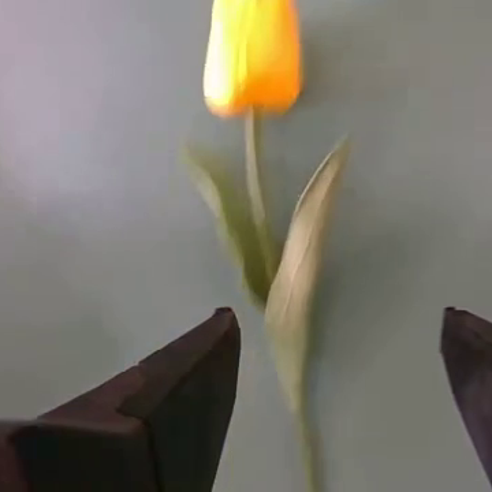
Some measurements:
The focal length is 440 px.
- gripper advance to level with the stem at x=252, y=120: 8.0 cm
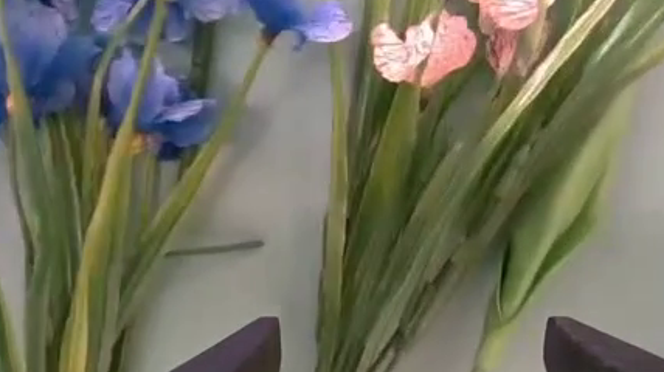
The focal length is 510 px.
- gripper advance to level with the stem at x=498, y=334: 3.2 cm
